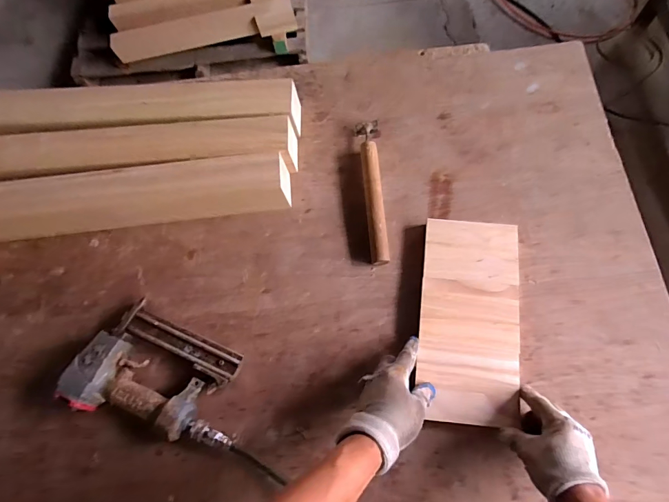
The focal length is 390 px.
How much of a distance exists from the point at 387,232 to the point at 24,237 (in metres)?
0.668

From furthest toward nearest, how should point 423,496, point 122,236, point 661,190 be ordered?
point 661,190 > point 122,236 > point 423,496

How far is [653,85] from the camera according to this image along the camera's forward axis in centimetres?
174.0

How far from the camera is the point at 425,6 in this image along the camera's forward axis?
6.674 feet

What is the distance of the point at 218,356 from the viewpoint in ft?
2.047

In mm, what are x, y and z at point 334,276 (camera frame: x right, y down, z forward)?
(3, 43, 666)

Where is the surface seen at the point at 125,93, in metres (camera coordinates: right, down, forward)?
(-0.387, -0.295, 0.773)

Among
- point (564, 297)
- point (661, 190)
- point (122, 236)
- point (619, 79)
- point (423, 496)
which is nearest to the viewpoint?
point (423, 496)

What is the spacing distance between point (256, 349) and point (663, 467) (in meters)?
0.622

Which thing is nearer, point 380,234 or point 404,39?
point 380,234

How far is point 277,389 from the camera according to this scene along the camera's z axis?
2.006 feet

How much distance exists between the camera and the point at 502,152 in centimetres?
71.1

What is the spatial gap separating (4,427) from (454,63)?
1015mm

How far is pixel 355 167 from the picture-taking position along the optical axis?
730 millimetres

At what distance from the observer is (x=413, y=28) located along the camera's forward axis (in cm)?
202.8

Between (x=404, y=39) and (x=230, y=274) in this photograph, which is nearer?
(x=230, y=274)

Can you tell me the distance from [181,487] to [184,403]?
0.399 feet

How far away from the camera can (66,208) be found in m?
0.741

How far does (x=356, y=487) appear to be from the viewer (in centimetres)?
40.6

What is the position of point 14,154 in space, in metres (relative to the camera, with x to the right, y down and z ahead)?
(-0.552, -0.168, 0.739)

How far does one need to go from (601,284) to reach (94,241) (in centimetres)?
88.1

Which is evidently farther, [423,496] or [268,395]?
[268,395]

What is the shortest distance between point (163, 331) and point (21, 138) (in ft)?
1.411
